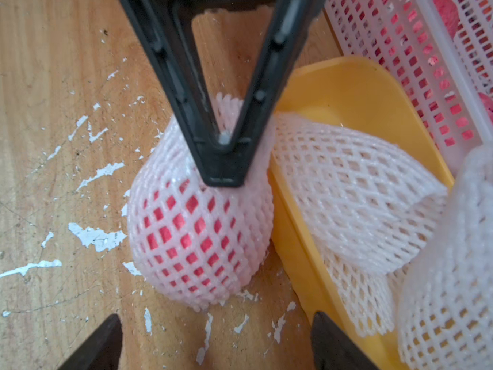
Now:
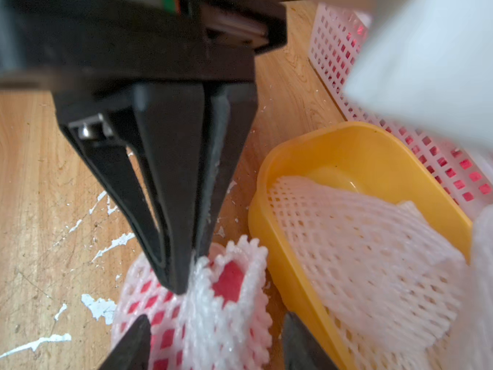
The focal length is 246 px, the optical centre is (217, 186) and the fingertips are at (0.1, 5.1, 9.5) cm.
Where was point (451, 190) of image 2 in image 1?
[435, 135]
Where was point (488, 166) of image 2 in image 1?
[477, 109]
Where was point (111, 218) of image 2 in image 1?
[94, 146]
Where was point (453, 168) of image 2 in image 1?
[442, 113]
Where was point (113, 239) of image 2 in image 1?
[98, 169]
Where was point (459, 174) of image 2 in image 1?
[447, 119]
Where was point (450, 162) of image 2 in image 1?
[440, 107]
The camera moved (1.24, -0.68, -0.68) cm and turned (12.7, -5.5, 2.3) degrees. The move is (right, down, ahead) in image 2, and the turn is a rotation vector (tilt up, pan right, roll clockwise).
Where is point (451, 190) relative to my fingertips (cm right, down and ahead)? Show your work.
Match in image 1: (435, 135)
Lens distortion: small
Corrected for the turn = (435, 135) rotated by (-12.7, 5.5, -2.3) degrees = (473, 178)
Shift in x = 473 - 451 = 22 px
Pixels from centre = 473 - 217 = 256 px
Depth = (focal length * move right - pixels from centre * move ahead) / shift = (246 * 1.24 - 256 * (-0.68)) / 22 = (305.04 - (-174.08)) / 22 = 479.12 / 22 = 21.8 cm
Right of the camera = (x - centre x) * depth / focal length = (451 - 217) * 21.8 / 246 = 20.7 cm
Down from the camera = (y - centre y) * depth / focal length = (190 - 186) * 21.8 / 246 = 0.4 cm
From the fingertips = (right, down, depth) - fingertips = (20.7, 0.4, 21.8) - (0.1, 5.1, 9.5) = (20.6, -4.7, 12.3) cm
Would the fingertips close on that exact spot? no
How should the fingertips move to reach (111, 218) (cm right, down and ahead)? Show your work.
Match in image 1: (94, 146)
Lens distortion: small
Corrected for the turn = (94, 146) rotated by (-12.7, 5.5, -2.3) degrees = (123, 206)
Shift in x = 123 - 111 = 12 px
Pixels from centre = 123 - 217 = -94 px
Depth = (focal length * move right - pixels from centre * move ahead) / shift = (246 * 1.24 - (-94) * (-0.68)) / 12 = (305.04 - 63.92) / 12 = 241.12 / 12 = 20.1 cm
Right of the camera ~ -8.7 cm
Down from the camera ~ 2.4 cm
From the fingertips = (right, down, depth) - fingertips = (-8.7, 2.4, 20.1) - (0.1, 5.1, 9.5) = (-8.8, -2.7, 10.6) cm
Would the fingertips close on that exact spot? no
